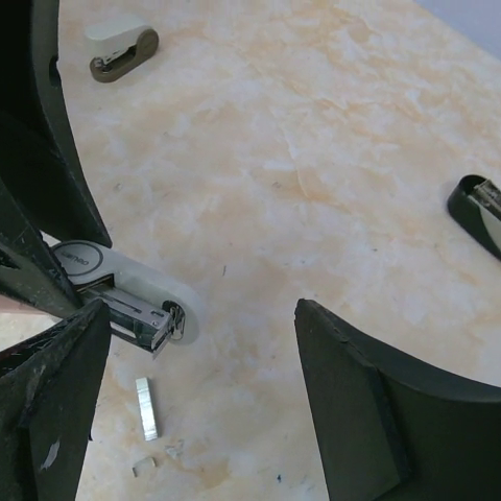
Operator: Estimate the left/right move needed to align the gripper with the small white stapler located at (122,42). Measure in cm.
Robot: 7.4 centimetres to the left
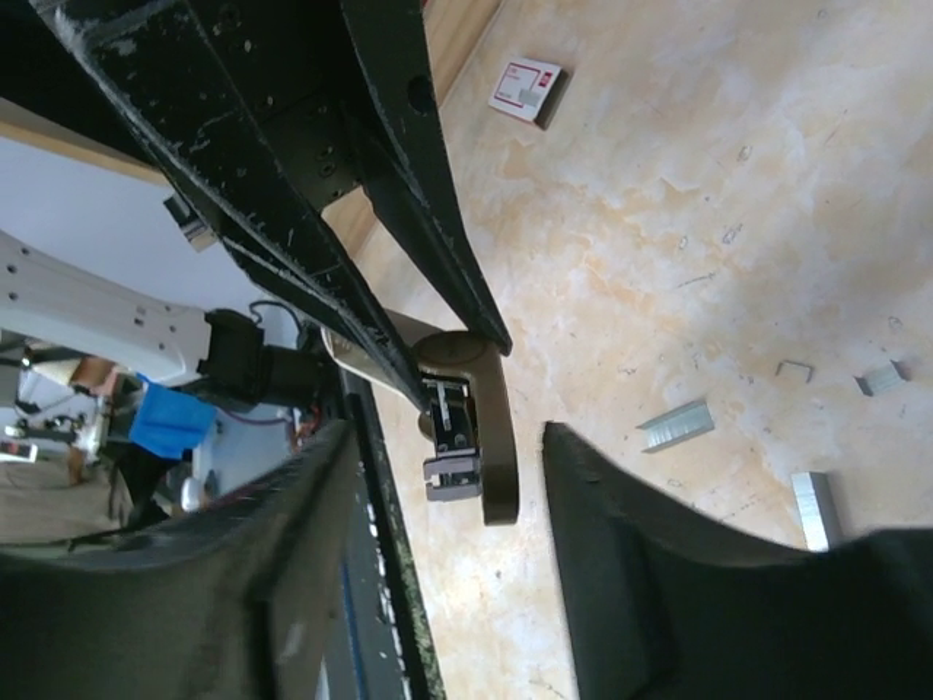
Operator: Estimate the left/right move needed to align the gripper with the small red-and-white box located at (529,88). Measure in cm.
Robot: 4.8 centimetres to the right
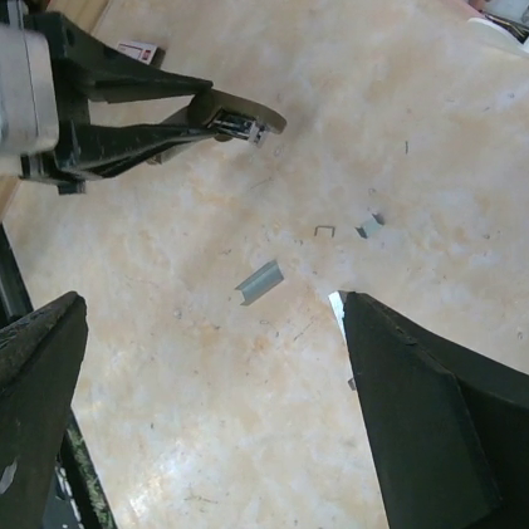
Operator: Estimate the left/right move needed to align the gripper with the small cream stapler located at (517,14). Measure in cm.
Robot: 13.8 centimetres to the right
